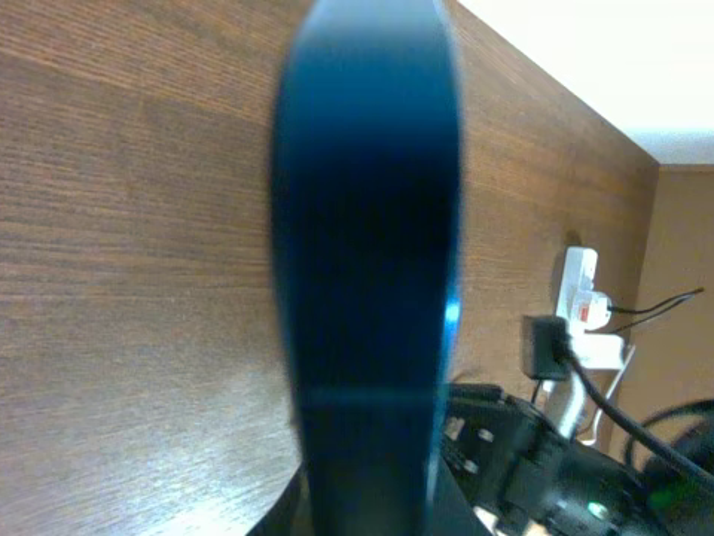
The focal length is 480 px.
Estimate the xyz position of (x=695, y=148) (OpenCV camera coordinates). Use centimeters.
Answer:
(56.6, -20.0, 76.8)

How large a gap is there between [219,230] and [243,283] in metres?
0.037

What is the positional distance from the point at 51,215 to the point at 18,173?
0.021 meters

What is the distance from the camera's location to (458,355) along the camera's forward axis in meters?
0.493

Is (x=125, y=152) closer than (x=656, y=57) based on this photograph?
Yes

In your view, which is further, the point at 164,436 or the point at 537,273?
the point at 537,273

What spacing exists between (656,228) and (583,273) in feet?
1.424

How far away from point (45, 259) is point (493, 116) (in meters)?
0.397

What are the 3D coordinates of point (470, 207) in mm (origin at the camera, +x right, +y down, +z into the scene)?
(112, -59, 469)

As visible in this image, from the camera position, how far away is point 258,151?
0.976ft

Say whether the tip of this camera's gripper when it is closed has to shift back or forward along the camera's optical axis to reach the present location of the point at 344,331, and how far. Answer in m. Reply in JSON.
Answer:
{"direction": "back", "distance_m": 0.042}

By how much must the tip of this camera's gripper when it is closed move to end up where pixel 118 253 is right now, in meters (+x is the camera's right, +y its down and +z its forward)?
(-0.125, -0.041, 0.156)

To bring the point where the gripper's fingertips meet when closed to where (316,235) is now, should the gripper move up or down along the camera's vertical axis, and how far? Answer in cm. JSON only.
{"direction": "up", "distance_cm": 3.7}

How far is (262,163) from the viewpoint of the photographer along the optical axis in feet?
0.986

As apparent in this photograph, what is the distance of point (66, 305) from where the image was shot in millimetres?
239

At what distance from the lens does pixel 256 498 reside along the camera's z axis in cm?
33.6

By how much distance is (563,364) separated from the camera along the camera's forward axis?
0.986 ft

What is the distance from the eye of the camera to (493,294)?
0.525 metres

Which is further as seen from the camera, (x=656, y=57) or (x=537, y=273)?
(x=537, y=273)

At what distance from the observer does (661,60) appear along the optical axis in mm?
457

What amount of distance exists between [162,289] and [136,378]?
50 mm

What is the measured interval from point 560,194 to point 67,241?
1.817 ft

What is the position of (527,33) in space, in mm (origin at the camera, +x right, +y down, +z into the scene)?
(163, -224, 450)

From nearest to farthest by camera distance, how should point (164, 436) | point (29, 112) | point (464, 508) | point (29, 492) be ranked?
point (464, 508) → point (29, 112) → point (29, 492) → point (164, 436)

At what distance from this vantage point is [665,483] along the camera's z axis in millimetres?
253

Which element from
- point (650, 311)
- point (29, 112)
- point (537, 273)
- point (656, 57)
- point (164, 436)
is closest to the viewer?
point (29, 112)

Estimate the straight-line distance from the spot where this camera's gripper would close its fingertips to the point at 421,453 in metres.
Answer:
0.037
